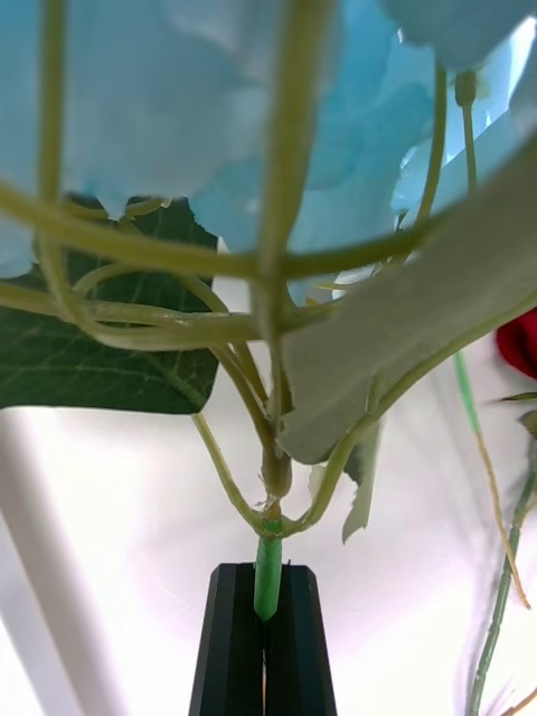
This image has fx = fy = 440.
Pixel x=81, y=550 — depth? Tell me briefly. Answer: The z-distance from the camera to pixel x=81, y=550 is 20.1 cm.
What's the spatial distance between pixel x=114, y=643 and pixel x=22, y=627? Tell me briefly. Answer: Taking depth into account, pixel x=114, y=643 and pixel x=22, y=627 are 4.4 cm apart.
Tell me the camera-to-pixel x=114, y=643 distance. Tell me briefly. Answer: From the lens, pixel x=114, y=643 is about 21.4 cm away.
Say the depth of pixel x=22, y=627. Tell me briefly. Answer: Pixel x=22, y=627 appears at a camera distance of 19.8 cm.
